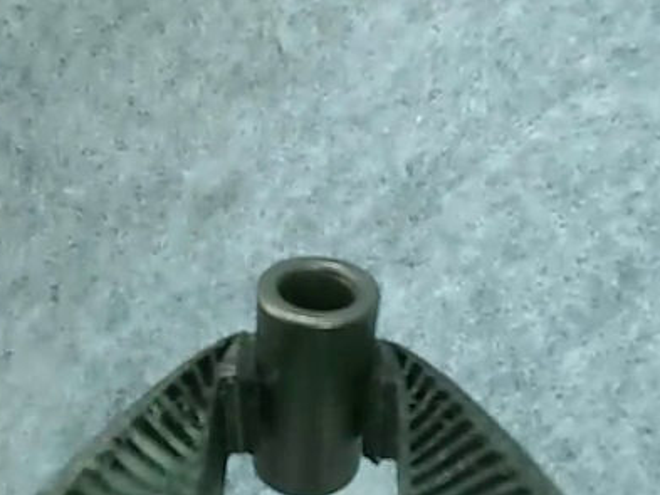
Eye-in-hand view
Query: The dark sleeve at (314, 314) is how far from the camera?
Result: Around 10.7 centimeters.
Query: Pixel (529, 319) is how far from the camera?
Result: Around 15.9 centimeters.
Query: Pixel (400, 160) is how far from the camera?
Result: Around 17.7 centimeters.
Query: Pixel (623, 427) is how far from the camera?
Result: Around 14.9 centimeters.
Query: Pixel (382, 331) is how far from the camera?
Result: Around 17.2 centimeters.
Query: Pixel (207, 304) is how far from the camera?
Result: Around 19.2 centimeters.
